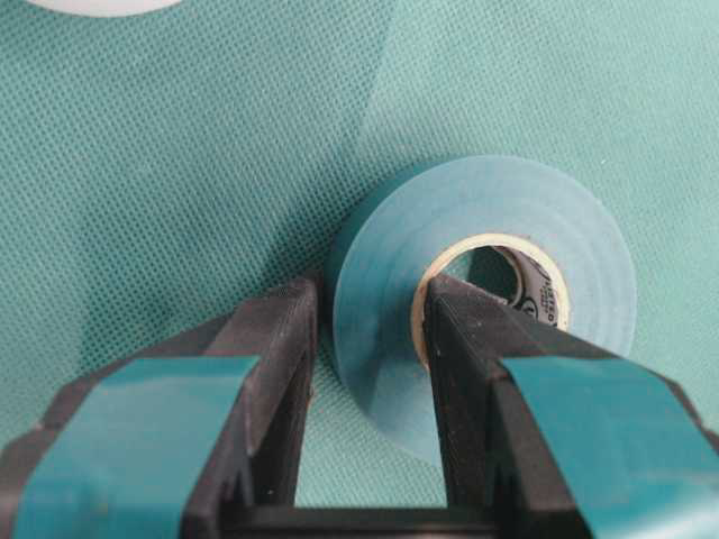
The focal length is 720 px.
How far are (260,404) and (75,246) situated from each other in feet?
0.24

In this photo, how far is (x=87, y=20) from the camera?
143 millimetres

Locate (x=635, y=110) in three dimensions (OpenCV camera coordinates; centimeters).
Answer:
(7.0, -3.8, 17.4)

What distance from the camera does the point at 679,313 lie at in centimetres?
18.7

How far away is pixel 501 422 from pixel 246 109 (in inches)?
3.77

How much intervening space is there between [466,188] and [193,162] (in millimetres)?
58

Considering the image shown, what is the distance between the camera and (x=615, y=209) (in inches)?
6.99

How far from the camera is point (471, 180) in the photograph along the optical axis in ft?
0.48

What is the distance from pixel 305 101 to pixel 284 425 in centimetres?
7.2

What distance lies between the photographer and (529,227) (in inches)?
5.86

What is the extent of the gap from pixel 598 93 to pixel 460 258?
0.05 metres

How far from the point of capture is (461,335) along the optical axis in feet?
0.36

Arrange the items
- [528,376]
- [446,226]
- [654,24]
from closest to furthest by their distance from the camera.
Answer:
1. [528,376]
2. [446,226]
3. [654,24]

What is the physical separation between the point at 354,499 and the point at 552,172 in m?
0.09

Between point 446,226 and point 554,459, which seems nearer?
point 554,459

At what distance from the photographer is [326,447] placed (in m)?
0.17

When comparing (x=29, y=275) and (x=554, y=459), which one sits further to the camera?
(x=29, y=275)

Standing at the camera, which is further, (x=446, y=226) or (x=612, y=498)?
(x=446, y=226)

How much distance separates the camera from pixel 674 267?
0.18m

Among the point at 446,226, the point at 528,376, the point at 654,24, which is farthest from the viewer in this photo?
the point at 654,24

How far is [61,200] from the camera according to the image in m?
0.15

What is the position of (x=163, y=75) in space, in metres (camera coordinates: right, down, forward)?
(-0.038, -0.039, 0.148)

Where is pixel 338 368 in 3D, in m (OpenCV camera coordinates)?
(-0.002, 0.021, 0.148)
